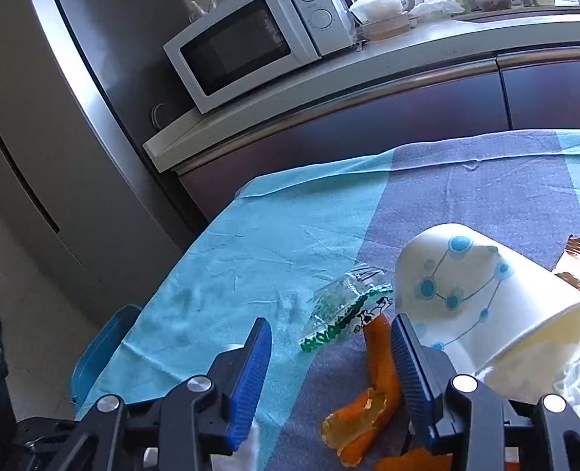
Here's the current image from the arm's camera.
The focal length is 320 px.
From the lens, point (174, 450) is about 5.3 cm away.
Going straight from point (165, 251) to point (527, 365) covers 79.6 cm.
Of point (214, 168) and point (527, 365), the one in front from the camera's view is point (527, 365).
